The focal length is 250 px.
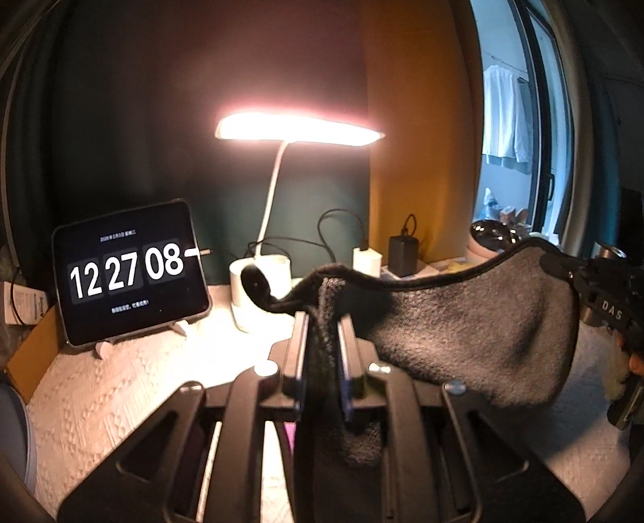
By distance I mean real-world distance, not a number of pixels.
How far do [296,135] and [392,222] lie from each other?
0.989ft

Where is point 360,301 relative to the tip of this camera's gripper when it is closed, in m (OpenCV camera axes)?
(0.024, -0.010, 0.010)

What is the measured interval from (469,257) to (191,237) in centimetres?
50.6

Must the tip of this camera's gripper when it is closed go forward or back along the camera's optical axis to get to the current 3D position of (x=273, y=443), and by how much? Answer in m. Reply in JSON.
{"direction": "forward", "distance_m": 0.041}

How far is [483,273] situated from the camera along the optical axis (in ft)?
0.603

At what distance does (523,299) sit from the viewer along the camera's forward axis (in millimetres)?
156

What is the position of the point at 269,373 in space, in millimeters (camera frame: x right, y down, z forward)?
(-16, 37, 74)

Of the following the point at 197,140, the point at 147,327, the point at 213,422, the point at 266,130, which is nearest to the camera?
the point at 213,422

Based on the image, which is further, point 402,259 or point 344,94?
point 402,259

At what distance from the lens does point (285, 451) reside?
159 millimetres

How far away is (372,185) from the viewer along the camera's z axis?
0.426 m

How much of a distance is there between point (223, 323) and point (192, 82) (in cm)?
37.6

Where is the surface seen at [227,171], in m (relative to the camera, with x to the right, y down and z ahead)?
(-0.143, -0.137, 0.346)

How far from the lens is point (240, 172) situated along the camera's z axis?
35.0 cm

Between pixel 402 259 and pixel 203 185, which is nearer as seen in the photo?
pixel 203 185

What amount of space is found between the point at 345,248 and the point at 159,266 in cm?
31.2

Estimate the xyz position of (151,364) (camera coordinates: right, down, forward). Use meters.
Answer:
(-0.213, 0.132, 0.238)

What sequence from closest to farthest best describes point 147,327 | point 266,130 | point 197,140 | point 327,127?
point 266,130
point 327,127
point 147,327
point 197,140

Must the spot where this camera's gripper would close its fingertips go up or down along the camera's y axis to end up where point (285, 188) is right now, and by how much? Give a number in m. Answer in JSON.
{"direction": "up", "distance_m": 0.146}

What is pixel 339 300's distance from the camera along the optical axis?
0.132 meters

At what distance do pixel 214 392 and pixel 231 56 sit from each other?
41.5 centimetres

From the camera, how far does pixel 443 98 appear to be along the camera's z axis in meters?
0.336

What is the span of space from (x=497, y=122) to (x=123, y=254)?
2.151 metres

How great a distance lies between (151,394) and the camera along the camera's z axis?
196 mm

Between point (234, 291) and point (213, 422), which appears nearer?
point (213, 422)

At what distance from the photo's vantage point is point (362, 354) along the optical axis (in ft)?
0.275

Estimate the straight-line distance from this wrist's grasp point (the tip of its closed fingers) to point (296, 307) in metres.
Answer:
0.016
